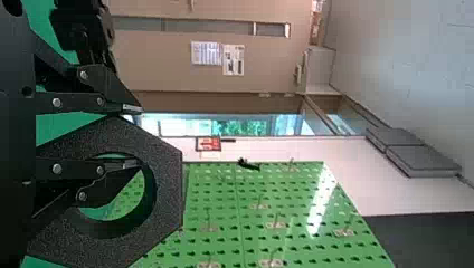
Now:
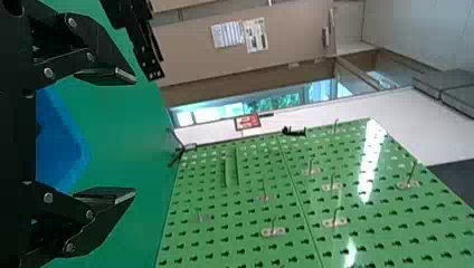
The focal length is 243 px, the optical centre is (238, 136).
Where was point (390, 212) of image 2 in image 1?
[324, 259]
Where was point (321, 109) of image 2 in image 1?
[281, 144]
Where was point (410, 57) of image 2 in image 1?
[367, 109]
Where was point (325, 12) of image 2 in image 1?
[301, 53]
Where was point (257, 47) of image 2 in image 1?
[233, 71]
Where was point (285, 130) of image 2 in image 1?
[241, 161]
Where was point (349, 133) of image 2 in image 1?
[301, 173]
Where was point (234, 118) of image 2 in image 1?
[196, 138]
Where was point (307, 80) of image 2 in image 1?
[276, 112]
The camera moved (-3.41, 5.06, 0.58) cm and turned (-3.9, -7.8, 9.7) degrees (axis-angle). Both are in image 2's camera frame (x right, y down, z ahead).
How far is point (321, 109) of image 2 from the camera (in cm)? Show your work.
Match in image 1: (281, 144)
Lens distortion: small
Without the rotation = (281, 144) rotated by (3.9, 7.8, -9.7) degrees = (315, 117)
Shift in y = 117 - 109 = 8 px, too small to triangulate
Depth: about 155.7 cm
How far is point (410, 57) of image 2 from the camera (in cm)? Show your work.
Match in image 1: (367, 109)
Lens distortion: small
Without the rotation = (367, 109) rotated by (3.9, 7.8, -9.7) degrees = (406, 62)
Shift in y = 62 - 57 = 5 px, too small to triangulate
Depth: about 202.2 cm
